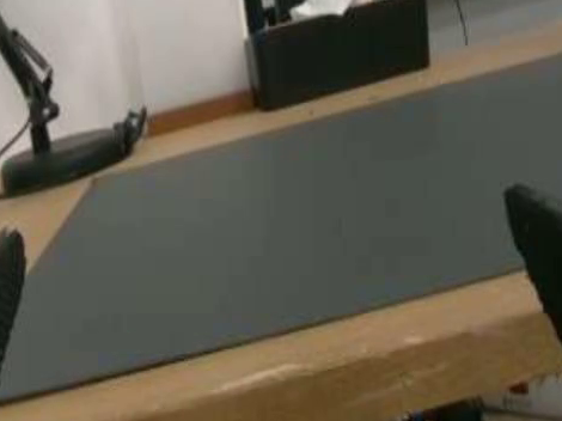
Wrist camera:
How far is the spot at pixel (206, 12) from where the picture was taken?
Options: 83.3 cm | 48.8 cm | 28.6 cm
83.3 cm
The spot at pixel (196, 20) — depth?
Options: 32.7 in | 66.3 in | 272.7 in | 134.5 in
32.7 in
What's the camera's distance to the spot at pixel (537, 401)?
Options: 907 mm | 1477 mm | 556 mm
1477 mm
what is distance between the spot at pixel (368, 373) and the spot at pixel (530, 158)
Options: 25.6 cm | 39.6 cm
25.6 cm
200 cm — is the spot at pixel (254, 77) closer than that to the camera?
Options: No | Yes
Yes
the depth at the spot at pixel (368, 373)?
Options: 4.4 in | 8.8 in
8.8 in
